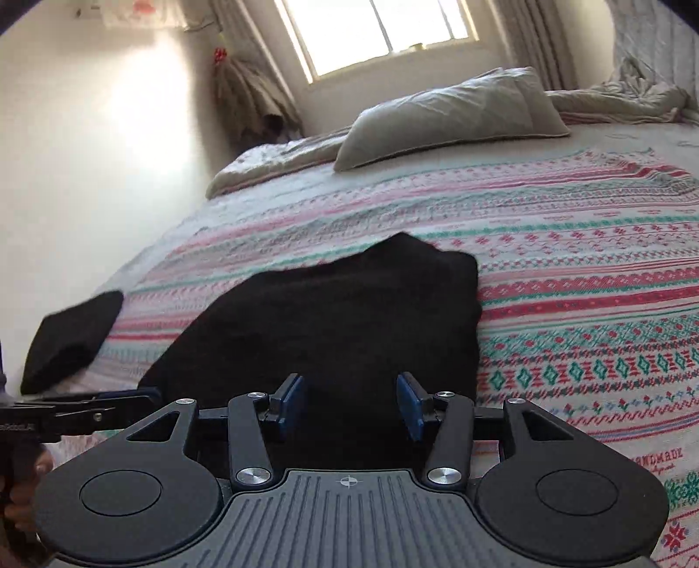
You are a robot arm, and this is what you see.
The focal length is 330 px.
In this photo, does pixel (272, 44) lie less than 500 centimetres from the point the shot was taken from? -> Yes
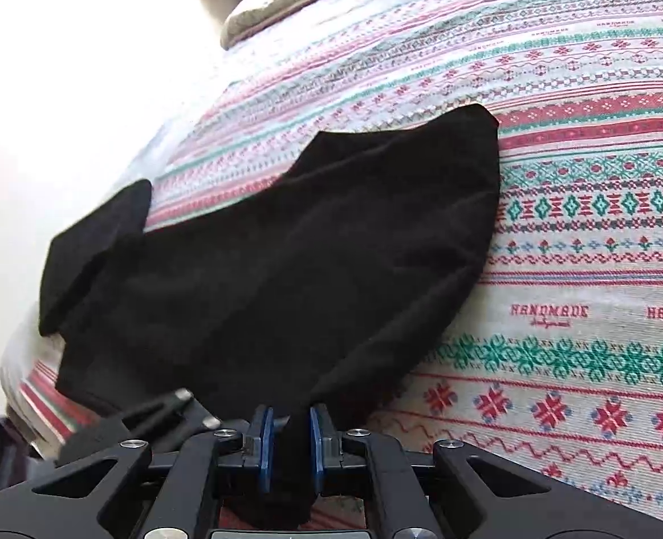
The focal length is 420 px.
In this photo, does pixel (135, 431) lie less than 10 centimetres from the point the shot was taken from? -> No
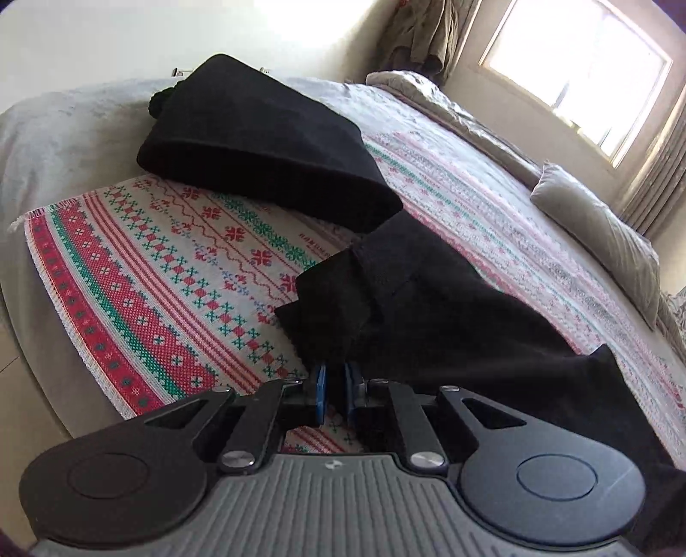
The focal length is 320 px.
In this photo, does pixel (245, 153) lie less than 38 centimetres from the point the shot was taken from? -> Yes
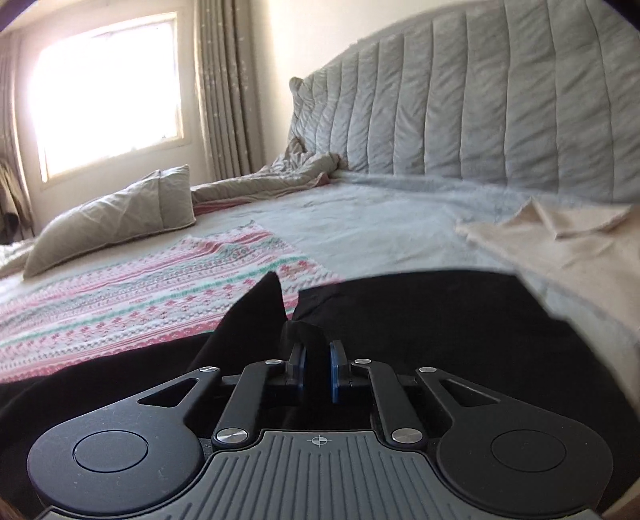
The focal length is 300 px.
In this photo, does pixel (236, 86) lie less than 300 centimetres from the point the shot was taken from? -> Yes
